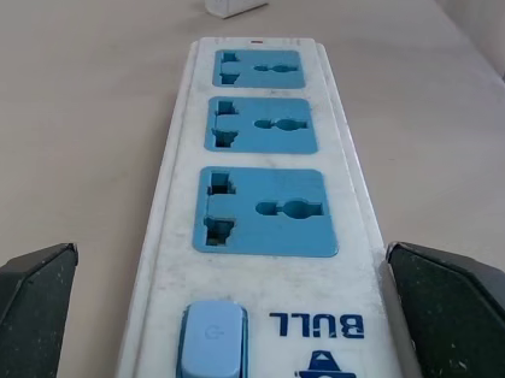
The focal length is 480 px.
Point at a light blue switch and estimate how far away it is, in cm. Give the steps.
Pixel: (213, 325)
Endpoints: (182, 344), (242, 348)
Size in pixels = √((242 − 182)² + (348 − 344)²) = 60 px
True size ≈ 1.1 cm
Depth = focal length × true size ÷ size in pixels = 480 × 1.1 ÷ 60 = 8.8 cm
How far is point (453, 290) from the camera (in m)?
0.08
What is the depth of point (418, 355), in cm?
8.7
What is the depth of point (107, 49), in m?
0.24
